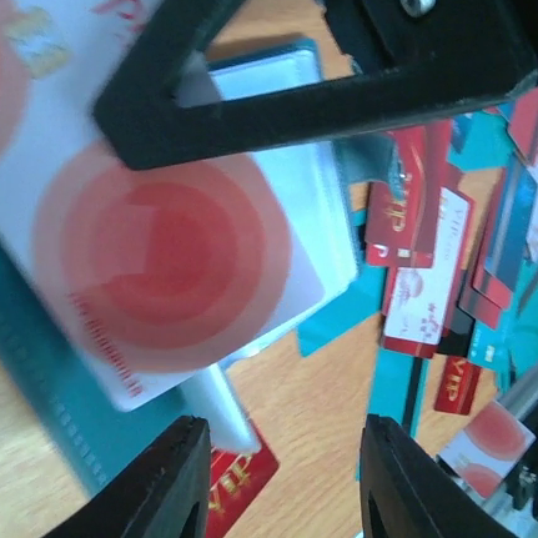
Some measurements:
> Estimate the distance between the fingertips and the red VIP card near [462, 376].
0.257 m.
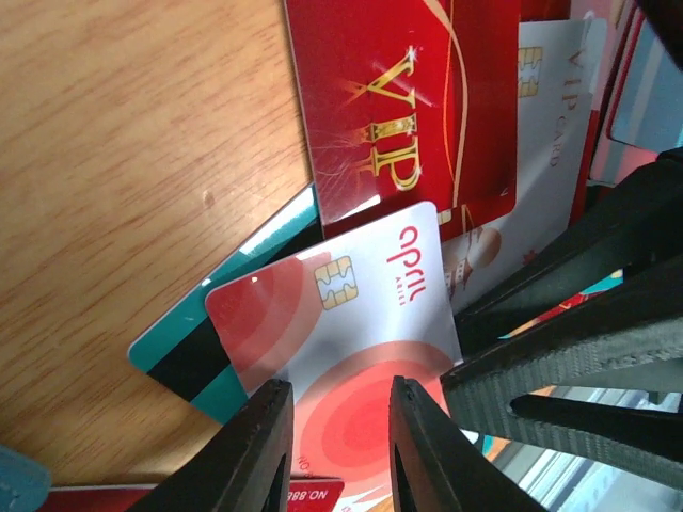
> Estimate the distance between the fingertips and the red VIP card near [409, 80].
0.071 m.
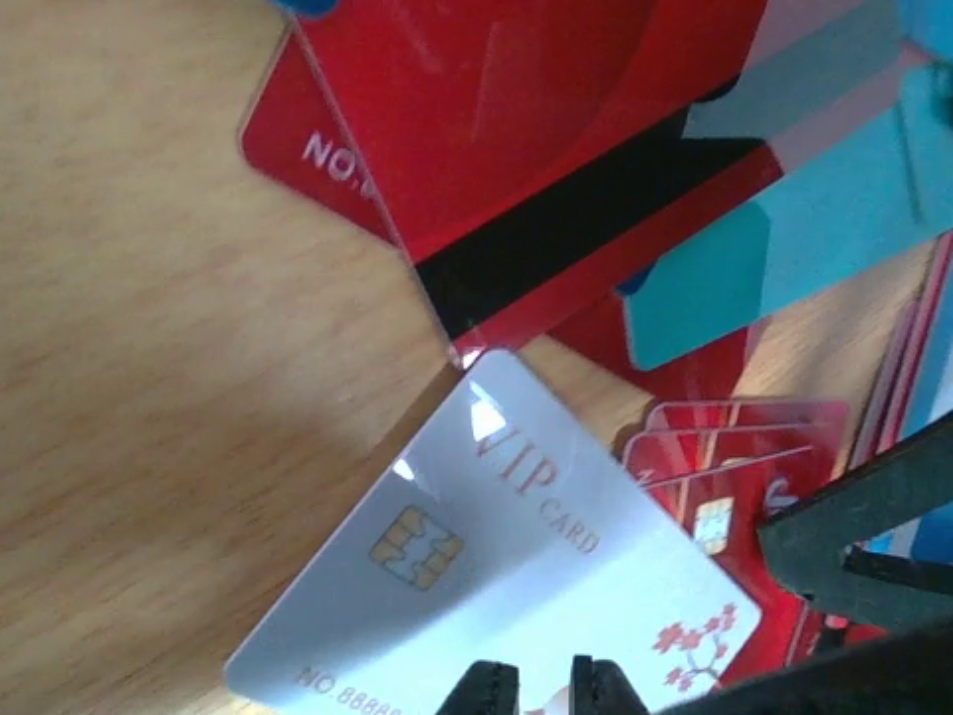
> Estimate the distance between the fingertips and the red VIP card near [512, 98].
0.072 m.
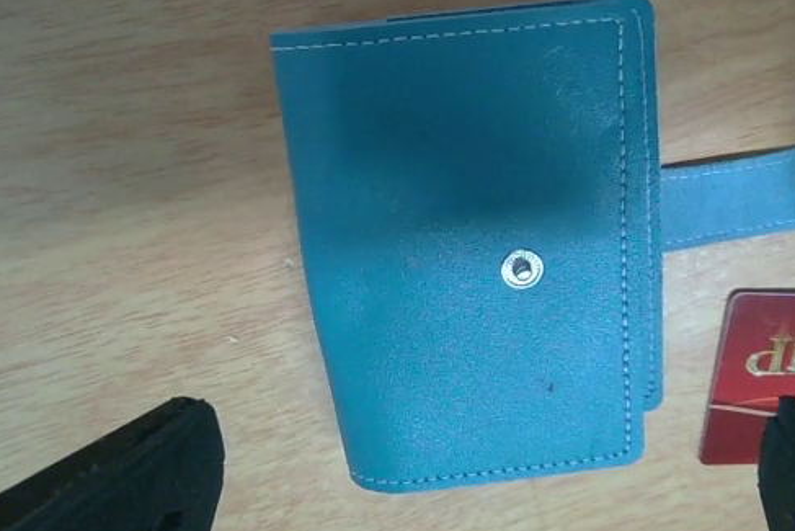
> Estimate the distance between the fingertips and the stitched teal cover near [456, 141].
0.055 m.
